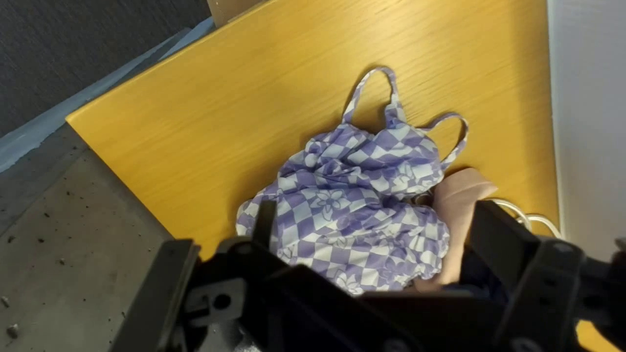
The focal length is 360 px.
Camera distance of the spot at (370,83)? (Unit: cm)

30.6 cm

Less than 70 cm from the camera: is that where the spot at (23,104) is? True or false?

False

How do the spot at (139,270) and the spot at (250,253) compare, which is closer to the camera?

The spot at (250,253)

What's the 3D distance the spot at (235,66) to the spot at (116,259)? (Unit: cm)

17.8 cm

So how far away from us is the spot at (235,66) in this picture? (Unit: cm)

28.8 cm

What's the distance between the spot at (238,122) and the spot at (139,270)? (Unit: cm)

14.8 cm

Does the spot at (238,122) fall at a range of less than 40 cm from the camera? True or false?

True

